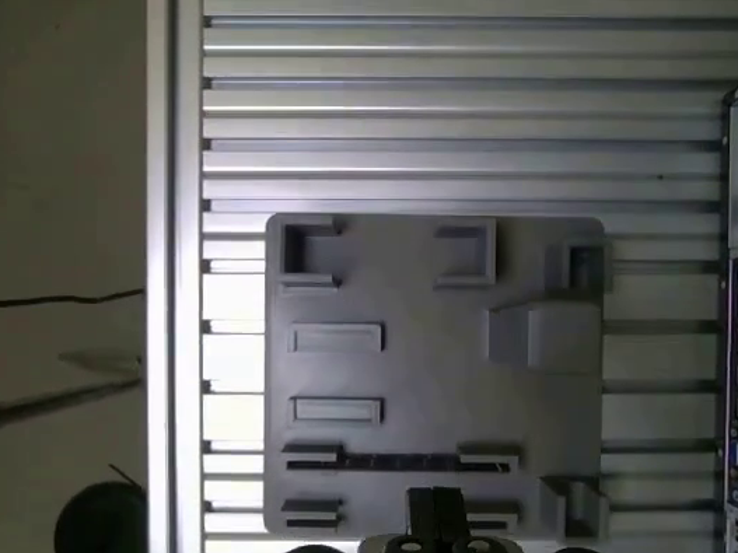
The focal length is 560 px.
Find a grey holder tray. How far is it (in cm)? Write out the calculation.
Position in the image: (436, 340)
Opposite edges: (266, 375), (599, 379)
Span in the image = sqrt((599 - 266)^2 + (379 - 375)^2) = 333 px
Physical span: about 21.3 cm
Depth = focal length * physical span / span in the image = 560 * 21.3 / 333 = 35.8 cm
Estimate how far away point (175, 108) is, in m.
0.361
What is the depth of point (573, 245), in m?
0.318
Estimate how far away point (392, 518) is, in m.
0.353
